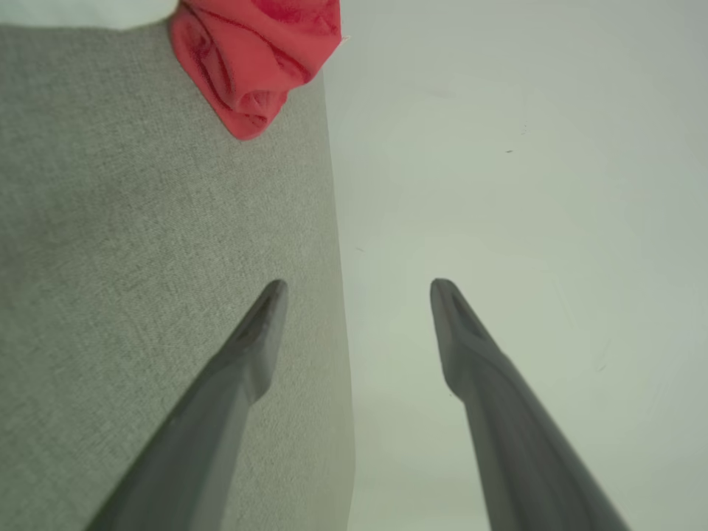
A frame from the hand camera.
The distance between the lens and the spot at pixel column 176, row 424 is 6 centimetres.
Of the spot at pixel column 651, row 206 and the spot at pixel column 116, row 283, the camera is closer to the spot at pixel column 116, row 283.
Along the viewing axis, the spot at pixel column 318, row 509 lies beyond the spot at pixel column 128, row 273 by 26 centimetres.
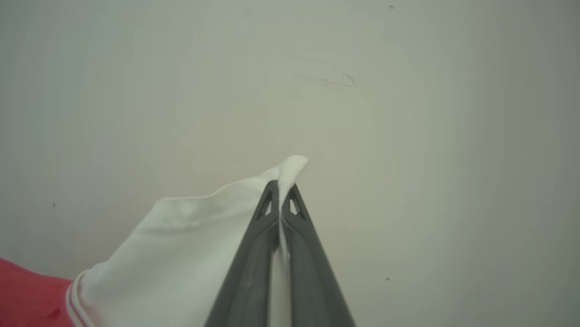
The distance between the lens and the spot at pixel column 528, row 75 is 29 centimetres.
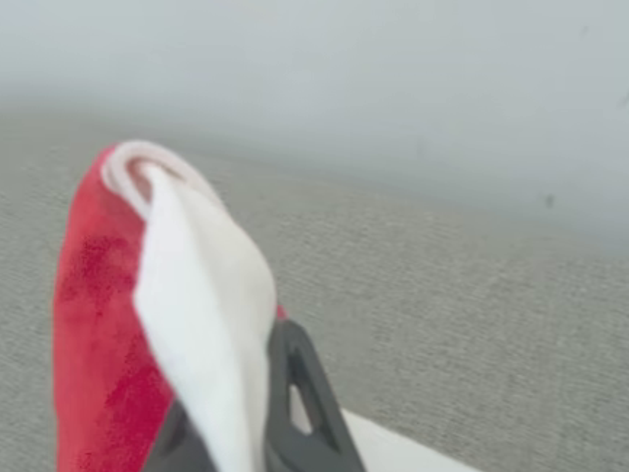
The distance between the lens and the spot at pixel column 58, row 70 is 60 centimetres.
